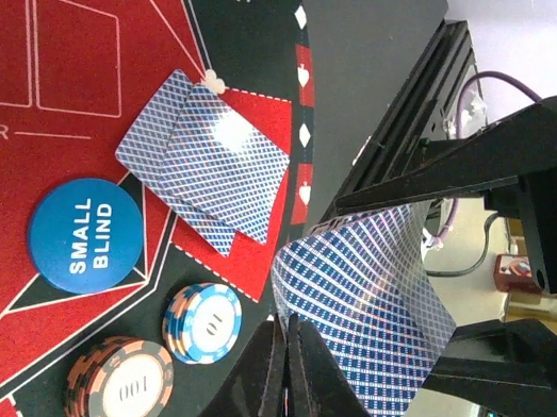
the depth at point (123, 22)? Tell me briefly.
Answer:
I'd say 0.19 meters.
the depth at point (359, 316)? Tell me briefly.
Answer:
I'd say 0.13 meters.
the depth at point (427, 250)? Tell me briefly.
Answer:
I'd say 0.48 meters.
